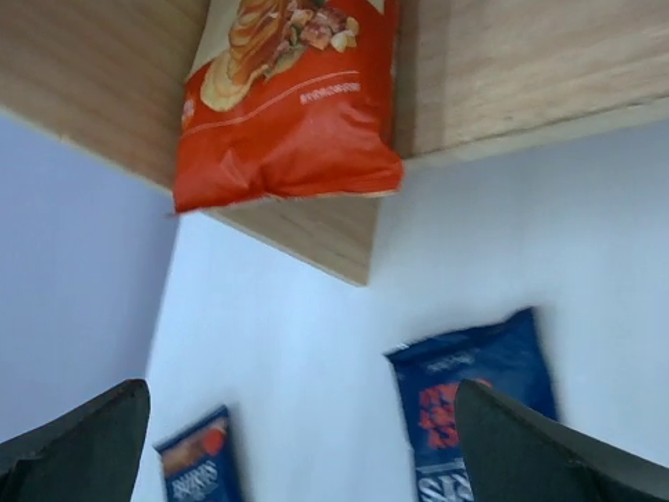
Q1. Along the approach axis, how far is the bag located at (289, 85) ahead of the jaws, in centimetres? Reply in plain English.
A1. The axial distance from the jaws to the bag located at (289, 85) is 19.6 centimetres.

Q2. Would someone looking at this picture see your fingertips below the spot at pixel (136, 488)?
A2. No.

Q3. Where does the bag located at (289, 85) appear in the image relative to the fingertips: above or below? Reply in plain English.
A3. In the image, the bag located at (289, 85) is above the fingertips.

